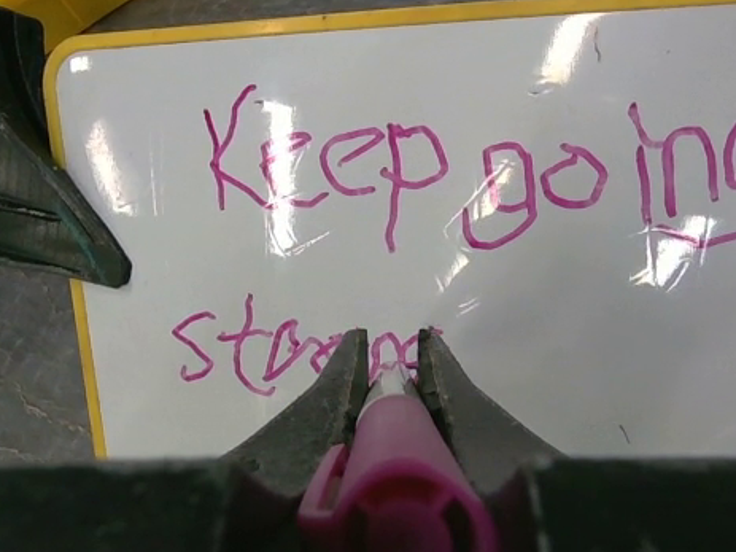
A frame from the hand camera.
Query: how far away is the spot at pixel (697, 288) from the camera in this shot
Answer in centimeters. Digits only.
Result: 19.6
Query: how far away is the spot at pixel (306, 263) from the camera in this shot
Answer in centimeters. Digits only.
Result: 24.0
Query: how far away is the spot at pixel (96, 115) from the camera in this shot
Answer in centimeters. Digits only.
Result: 25.7
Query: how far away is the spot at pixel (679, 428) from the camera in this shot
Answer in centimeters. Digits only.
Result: 20.3
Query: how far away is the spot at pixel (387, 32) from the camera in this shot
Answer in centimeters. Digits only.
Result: 21.8
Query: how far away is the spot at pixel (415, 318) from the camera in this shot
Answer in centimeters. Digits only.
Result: 22.9
